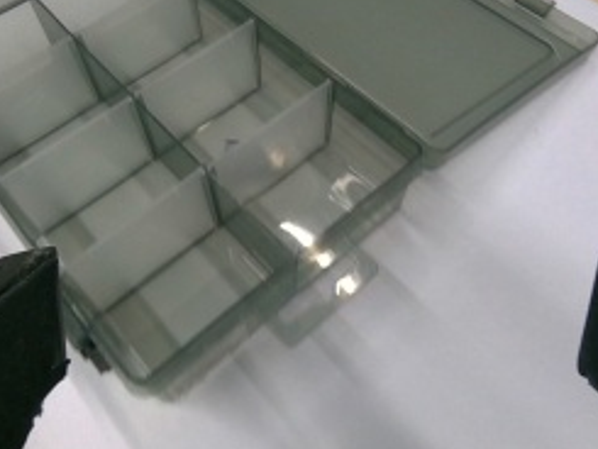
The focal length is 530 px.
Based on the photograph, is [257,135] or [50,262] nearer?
[50,262]

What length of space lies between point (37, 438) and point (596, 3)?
33.5 centimetres

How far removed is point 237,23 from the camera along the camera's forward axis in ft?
0.798

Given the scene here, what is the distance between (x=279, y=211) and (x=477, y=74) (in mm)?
121

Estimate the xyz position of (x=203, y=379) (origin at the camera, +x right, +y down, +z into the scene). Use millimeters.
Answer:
(-36, 58, 195)

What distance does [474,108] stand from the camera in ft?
0.822

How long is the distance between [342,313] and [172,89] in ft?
0.381

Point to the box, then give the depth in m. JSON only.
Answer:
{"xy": [154, 176], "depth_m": 0.236}

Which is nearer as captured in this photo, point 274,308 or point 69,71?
point 274,308

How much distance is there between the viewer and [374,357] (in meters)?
0.201

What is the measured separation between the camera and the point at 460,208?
0.231 metres

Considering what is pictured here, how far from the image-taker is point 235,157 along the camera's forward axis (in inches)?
7.82

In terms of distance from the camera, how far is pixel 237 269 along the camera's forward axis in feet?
0.703

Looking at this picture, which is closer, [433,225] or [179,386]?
[179,386]

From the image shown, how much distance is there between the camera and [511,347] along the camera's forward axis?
0.665 feet

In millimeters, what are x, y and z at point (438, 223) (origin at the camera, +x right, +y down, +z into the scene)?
(58, -1, 228)

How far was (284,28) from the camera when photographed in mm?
276

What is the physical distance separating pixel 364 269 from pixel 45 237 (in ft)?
0.434
